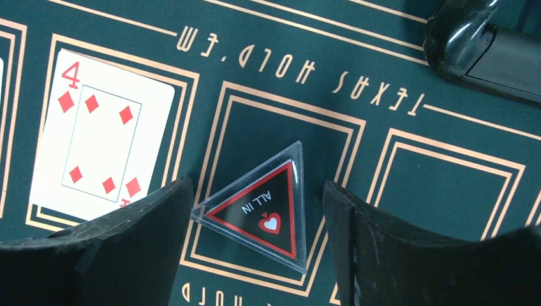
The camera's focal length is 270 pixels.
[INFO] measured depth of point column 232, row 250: 0.157 m.
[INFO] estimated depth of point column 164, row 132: 0.147 m.
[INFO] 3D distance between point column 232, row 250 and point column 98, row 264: 0.098 m.
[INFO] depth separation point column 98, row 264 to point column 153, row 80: 0.077 m.
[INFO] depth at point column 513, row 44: 0.114 m.
